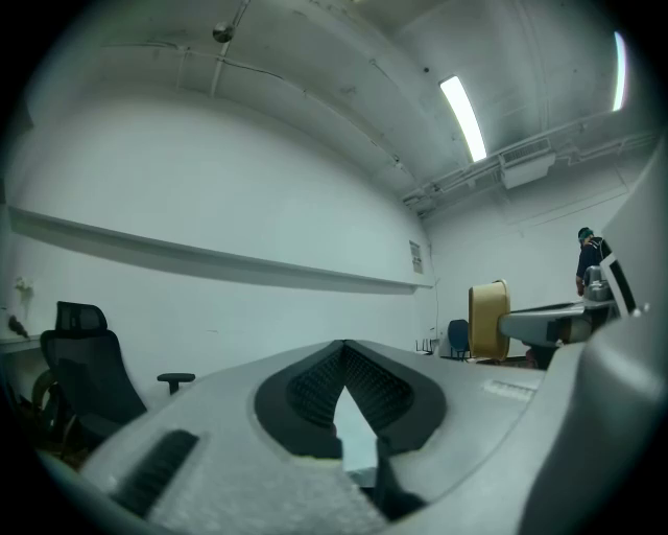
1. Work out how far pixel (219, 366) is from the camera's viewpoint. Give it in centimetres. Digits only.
82.3
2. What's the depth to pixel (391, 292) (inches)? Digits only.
87.0
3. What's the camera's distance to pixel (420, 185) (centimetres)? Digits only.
233.6
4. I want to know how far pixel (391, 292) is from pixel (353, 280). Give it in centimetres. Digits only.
78.3
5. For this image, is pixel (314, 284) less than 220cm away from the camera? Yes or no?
yes
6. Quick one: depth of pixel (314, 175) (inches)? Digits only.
60.2
